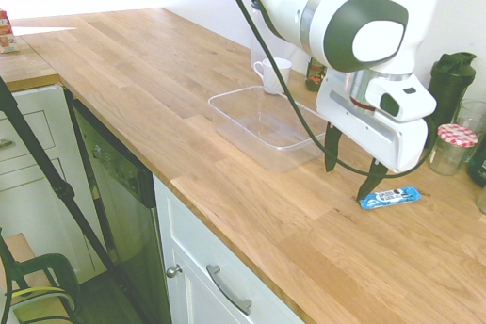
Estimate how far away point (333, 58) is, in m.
0.403
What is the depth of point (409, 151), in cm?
48.6
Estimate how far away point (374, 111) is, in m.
0.515
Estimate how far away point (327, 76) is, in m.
0.581
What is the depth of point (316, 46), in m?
0.409
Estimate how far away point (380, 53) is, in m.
0.411
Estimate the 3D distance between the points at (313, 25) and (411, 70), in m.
0.157
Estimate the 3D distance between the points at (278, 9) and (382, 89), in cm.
16.5
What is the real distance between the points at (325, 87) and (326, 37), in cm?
20.3
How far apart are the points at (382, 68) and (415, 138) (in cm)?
10.2
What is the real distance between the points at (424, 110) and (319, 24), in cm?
17.9
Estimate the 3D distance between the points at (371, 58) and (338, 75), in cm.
16.0
